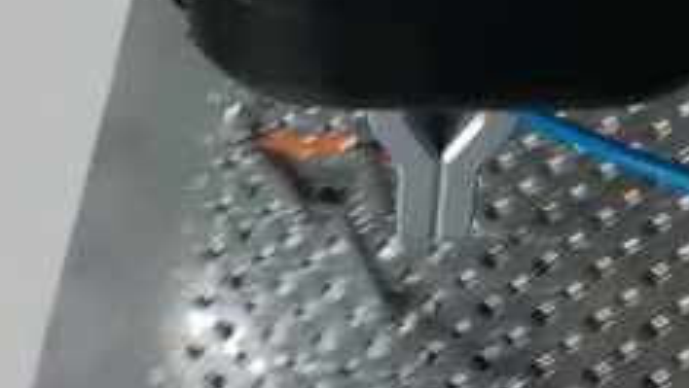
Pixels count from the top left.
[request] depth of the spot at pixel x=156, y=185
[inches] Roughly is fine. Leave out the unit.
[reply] 15
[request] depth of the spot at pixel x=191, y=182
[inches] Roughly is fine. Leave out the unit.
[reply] 15
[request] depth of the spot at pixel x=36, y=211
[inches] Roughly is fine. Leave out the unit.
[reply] 15
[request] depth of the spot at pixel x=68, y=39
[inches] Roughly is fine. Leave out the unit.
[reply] 16
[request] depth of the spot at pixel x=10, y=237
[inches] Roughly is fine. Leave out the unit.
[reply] 15
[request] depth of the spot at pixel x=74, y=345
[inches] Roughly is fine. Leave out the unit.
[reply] 14
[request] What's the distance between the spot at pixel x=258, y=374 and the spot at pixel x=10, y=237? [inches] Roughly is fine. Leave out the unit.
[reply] 5
